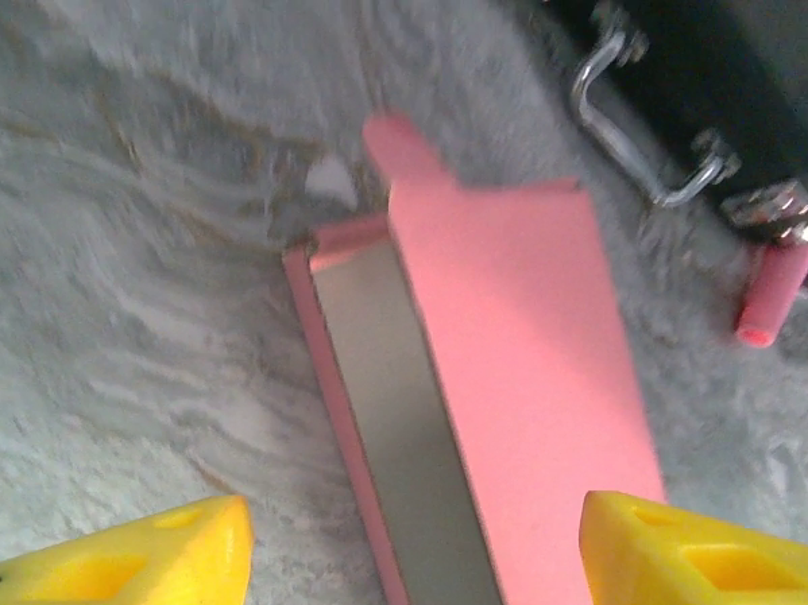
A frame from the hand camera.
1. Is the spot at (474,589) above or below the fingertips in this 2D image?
below
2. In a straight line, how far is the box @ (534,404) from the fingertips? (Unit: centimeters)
10.3
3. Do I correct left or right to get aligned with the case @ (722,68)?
right
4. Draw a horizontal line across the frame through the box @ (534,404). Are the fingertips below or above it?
below
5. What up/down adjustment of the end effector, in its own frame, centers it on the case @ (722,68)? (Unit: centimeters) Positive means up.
7.5
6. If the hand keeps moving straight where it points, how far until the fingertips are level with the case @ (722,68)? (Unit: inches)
8.7
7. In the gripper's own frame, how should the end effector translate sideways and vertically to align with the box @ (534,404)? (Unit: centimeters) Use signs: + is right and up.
4.3, -3.4
